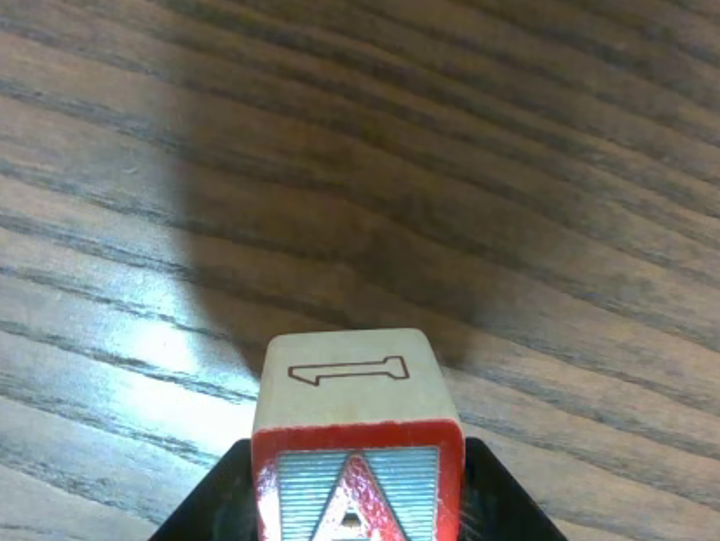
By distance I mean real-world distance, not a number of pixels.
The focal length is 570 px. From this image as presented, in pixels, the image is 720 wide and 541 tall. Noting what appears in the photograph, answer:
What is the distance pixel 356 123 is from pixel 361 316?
3.5cm

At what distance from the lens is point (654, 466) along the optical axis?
121 millimetres

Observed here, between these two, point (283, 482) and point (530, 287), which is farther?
point (530, 287)

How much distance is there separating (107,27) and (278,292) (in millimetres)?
51

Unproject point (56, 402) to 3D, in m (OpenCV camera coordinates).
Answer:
(-0.058, 0.025, 0.106)

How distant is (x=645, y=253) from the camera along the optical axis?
4.13 inches

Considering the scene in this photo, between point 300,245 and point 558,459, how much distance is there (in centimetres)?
7.1

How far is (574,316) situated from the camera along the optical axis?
0.108 m

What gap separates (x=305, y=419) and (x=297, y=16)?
2.39 inches

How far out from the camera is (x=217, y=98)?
9.1cm

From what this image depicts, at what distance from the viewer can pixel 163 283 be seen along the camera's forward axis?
0.329 feet

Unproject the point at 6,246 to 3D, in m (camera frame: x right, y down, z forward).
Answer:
(-0.061, -0.004, 0.096)

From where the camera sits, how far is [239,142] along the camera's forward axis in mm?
93

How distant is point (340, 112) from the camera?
9.3cm

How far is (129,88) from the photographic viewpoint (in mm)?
90

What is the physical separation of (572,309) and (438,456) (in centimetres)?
4.7

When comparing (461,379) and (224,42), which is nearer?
(224,42)

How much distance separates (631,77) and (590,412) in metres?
0.064

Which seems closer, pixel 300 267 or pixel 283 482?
pixel 283 482

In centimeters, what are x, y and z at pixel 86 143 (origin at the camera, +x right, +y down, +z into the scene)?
(-4.5, -2.1, 9.2)

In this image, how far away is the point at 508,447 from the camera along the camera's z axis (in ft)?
0.383
